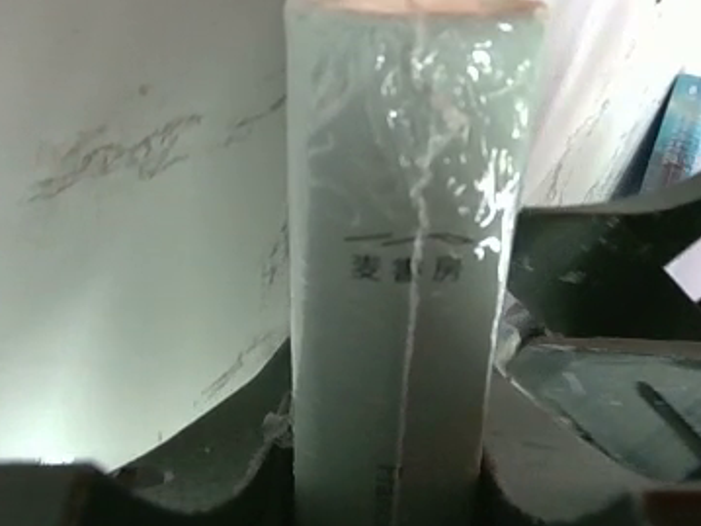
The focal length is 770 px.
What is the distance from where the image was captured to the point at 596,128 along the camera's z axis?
396mm

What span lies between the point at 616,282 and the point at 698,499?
27.8cm

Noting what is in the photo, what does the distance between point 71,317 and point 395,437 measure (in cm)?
10.9

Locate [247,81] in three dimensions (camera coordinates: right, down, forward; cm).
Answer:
(-2.3, -4.1, 17.3)

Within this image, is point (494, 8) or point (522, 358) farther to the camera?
point (522, 358)

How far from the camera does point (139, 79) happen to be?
0.489 feet

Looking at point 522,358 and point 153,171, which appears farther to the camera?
point 522,358

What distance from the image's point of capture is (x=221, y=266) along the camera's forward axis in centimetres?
19.7

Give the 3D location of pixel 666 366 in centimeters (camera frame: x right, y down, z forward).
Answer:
(8.3, 2.7, 19.7)

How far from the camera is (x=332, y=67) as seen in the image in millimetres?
60

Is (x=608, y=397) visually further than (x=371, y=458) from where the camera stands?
Yes

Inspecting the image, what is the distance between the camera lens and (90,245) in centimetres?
16.0

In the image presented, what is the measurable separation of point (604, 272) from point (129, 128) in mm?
204

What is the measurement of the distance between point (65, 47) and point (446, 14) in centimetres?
9.6

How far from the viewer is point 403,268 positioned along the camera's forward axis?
0.067 meters

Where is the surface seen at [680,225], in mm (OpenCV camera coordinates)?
(127, -14, 288)

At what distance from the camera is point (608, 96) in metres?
0.387

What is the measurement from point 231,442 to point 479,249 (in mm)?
40

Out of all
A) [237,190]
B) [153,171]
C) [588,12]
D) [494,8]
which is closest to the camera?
[494,8]

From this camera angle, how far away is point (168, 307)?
18.9 centimetres

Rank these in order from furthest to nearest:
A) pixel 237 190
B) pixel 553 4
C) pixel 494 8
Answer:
pixel 553 4, pixel 237 190, pixel 494 8

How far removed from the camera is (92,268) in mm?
163

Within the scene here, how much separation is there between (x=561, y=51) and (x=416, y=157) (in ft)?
0.897
